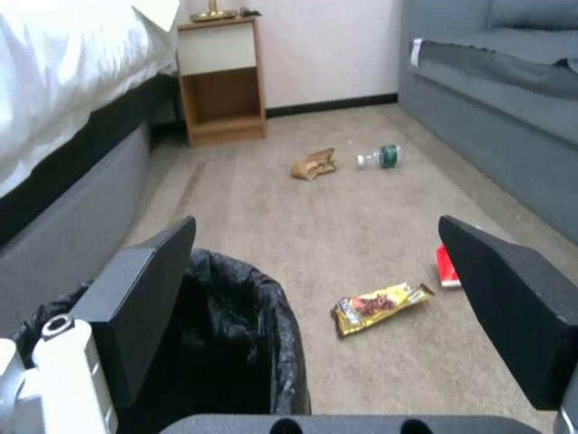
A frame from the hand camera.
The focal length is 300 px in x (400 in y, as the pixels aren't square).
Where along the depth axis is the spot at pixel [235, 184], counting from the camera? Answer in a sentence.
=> It's roughly 1.15m from the lens.
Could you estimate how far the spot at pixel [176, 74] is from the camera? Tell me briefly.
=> Somewhere near 1.45m.
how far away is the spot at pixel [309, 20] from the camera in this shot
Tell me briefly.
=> 1.66m or so.
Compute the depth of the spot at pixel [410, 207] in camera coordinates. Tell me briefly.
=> Looks like 0.92m.
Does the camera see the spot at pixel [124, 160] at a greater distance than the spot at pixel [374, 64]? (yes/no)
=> No
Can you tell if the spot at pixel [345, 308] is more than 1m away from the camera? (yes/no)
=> No
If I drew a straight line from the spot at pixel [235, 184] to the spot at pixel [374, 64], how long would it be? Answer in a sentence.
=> The distance is about 1.11m.
